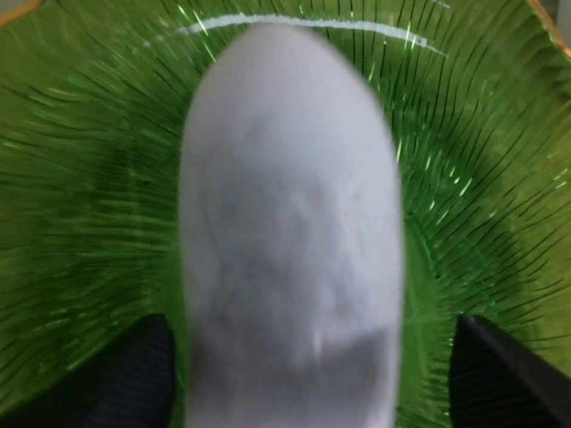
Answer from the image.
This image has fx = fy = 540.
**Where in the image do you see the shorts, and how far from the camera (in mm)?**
I'd need a view that shows the shorts, and this one doesn't.

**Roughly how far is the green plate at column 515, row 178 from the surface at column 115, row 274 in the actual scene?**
Approx. 145 millimetres.

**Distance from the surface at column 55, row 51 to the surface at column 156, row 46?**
Approx. 27 millimetres.

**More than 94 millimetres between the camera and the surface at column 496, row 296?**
Yep.

